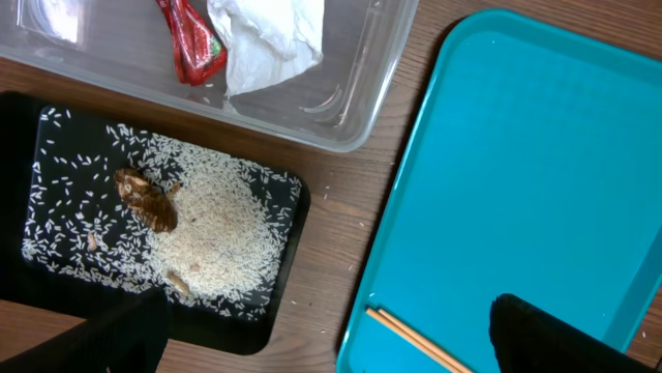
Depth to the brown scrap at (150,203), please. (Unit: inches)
About 12.0 in.
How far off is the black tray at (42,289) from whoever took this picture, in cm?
About 33.0 cm.
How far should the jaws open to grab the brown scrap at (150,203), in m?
About 0.028 m.
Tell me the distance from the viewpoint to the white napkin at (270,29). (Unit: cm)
About 26.4 cm.
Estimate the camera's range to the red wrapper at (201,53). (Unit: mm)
About 276 mm.
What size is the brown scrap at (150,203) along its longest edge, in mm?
About 73 mm.
